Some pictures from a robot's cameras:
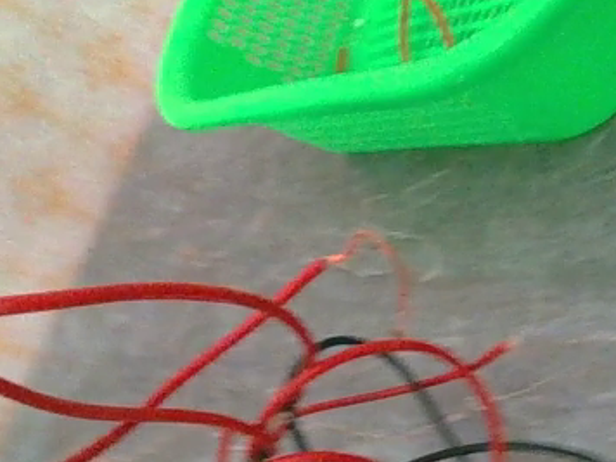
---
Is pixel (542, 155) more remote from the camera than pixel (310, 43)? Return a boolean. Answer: false
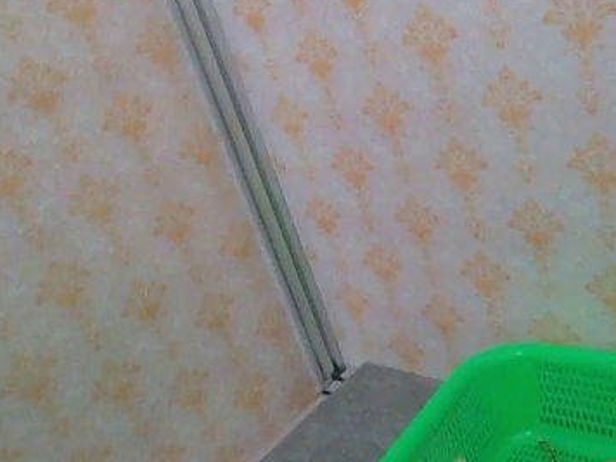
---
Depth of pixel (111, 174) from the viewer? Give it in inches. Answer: 29.3 in
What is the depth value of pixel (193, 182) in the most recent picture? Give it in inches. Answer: 31.8 in
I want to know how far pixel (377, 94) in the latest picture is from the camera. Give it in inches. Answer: 26.6 in
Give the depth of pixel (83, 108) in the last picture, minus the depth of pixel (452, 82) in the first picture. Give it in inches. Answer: 20.3 in
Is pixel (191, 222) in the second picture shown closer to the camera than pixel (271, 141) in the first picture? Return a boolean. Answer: false
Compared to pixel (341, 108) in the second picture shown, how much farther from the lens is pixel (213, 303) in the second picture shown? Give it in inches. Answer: 4.6 in
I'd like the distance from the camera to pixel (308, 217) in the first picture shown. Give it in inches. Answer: 15.5 in
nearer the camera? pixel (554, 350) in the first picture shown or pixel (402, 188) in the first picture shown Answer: pixel (554, 350) in the first picture shown
